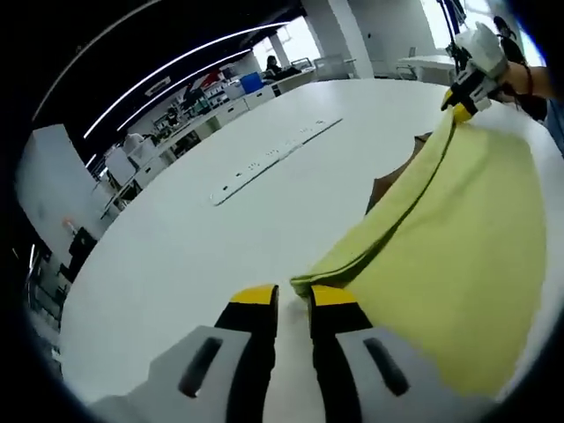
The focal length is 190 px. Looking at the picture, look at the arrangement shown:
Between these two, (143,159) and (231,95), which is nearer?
(143,159)

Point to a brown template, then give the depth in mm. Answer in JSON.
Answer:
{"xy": [386, 185], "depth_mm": 173}

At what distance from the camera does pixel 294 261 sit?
6.21 inches

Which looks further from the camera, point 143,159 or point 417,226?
point 143,159

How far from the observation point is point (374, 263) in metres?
0.12

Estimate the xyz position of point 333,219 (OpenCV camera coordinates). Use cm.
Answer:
(4.1, 1.1, 17.4)

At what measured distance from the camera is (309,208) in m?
0.20

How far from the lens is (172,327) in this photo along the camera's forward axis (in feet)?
0.46

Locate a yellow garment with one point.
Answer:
[458, 229]

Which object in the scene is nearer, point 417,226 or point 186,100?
point 417,226

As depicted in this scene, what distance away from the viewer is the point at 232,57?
473.7 cm

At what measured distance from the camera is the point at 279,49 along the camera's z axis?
4382 millimetres

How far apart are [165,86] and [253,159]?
21.799 feet

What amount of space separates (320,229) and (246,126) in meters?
0.52

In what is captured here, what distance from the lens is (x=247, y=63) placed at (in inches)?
198.27

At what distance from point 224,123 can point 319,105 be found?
175.7cm

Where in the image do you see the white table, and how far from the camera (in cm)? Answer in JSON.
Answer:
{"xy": [221, 247], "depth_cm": 20.3}

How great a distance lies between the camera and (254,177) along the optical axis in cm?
29.0

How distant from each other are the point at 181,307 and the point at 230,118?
2.14 meters

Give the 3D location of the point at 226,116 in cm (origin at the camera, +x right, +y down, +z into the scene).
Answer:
(-73.1, -103.8, 184.9)
